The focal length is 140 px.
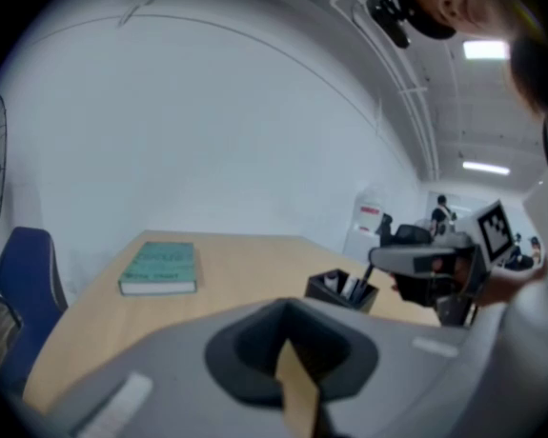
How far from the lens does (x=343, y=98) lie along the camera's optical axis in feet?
3.450

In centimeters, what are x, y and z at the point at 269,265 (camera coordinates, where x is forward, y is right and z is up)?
(49.5, -1.8, -16.4)

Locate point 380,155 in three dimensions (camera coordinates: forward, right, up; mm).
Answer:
(1509, 1362, 847)

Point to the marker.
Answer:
[363, 279]

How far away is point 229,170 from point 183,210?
321 mm

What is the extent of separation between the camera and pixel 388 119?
5.113 ft

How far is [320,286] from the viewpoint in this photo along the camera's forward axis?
7.23 inches

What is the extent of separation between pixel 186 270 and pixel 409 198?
3.905m

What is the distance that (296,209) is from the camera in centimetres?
103.0

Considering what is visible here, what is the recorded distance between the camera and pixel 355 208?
135.9 centimetres

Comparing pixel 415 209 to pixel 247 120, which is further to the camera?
pixel 415 209

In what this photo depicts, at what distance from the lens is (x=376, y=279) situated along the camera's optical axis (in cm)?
45.7

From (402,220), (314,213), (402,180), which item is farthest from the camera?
(402,220)

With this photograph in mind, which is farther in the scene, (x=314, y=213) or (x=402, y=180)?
(x=402, y=180)

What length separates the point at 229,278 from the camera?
37.0 centimetres

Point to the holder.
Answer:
[341, 289]

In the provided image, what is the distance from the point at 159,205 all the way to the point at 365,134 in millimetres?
1895

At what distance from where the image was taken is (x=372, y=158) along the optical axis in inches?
55.65

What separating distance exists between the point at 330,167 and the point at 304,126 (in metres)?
0.391
